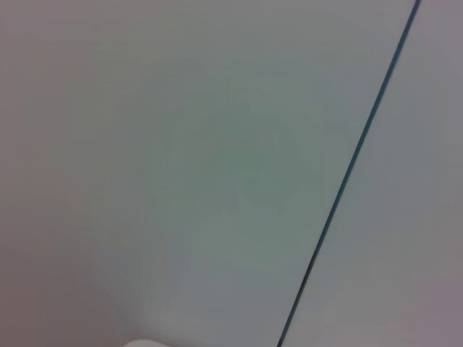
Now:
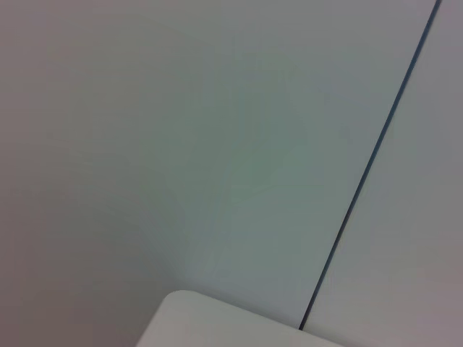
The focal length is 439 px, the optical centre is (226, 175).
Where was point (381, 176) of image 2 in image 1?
[344, 222]
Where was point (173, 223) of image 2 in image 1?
[133, 269]
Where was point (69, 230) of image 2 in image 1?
[22, 275]
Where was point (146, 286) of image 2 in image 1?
[103, 335]
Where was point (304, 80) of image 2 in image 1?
[266, 126]
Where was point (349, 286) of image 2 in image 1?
[314, 336]
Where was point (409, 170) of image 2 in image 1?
[372, 217]
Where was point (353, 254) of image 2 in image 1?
[318, 302]
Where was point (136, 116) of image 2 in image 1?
[95, 157]
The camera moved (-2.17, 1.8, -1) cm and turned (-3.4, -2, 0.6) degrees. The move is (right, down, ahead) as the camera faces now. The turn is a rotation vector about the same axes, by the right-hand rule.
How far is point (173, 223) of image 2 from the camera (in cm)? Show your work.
In image 1: (133, 269)
Lens distortion: small
Corrected for the turn = (133, 269) rotated by (3.4, 2, -0.6) degrees = (151, 242)
Shift in x = 151 - 173 = -22 px
Pixels from centre = 151 - 226 = -75 px
Depth = (focal length * move right - pixels from centre * move ahead) / shift = (439 * (-2.17) - (-75) * (-1)) / (-22) = (-952.63 - 75) / (-22) = -1027.63 / (-22) = 46.7 cm
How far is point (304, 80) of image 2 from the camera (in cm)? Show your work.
In image 1: (266, 126)
Lens distortion: small
Corrected for the turn = (266, 126) rotated by (3.4, 2, -0.6) degrees = (281, 99)
Shift in x = 281 - 304 = -23 px
Pixels from centre = 281 - 226 = 55 px
Depth = (focal length * move right - pixels from centre * move ahead) / shift = (439 * (-2.17) - 55 * (-1)) / (-23) = (-952.63 - (-55)) / (-23) = -897.63 / (-23) = 39.0 cm
